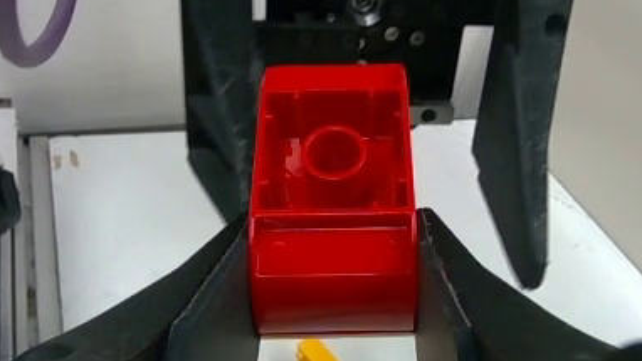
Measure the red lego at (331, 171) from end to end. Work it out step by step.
True size: about 5.8 cm
Opposite edges: (330, 65), (334, 330)
Size in the image = sqrt((334 - 330)^2 + (330 - 65)^2) = 265 px
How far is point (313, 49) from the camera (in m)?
0.23
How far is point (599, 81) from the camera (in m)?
0.93
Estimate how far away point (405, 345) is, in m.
0.69
